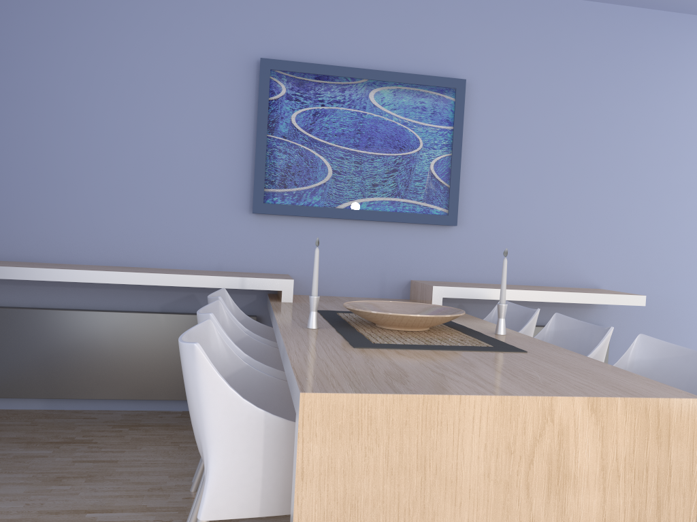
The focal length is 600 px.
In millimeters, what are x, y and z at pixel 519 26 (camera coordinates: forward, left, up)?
(3823, -1084, 1485)

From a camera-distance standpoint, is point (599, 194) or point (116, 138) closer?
point (116, 138)

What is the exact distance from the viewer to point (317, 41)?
3.62 m

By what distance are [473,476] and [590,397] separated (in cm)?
34

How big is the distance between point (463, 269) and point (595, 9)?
1896 mm

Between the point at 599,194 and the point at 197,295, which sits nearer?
the point at 197,295

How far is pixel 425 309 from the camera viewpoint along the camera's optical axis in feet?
8.62

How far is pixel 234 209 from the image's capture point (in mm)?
3578

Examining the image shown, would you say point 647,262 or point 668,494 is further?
point 647,262

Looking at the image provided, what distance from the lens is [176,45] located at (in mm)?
3488

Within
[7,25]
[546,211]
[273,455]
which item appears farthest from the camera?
[546,211]

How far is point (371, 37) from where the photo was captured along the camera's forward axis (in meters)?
3.67

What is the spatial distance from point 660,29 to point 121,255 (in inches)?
146

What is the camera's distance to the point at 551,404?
1422mm

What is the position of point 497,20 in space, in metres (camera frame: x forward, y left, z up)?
(3.80, -0.94, 1.52)

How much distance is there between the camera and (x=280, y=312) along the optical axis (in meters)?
2.72

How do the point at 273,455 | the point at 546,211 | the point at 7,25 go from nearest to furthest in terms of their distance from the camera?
1. the point at 273,455
2. the point at 7,25
3. the point at 546,211

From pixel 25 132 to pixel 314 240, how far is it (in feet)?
5.68

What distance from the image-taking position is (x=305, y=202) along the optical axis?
358cm

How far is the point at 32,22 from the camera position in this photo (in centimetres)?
336

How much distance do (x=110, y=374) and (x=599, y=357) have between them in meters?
2.58

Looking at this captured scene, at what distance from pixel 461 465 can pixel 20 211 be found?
9.82ft

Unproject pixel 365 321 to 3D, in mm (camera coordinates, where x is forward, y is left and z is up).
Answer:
(2568, -71, -259)
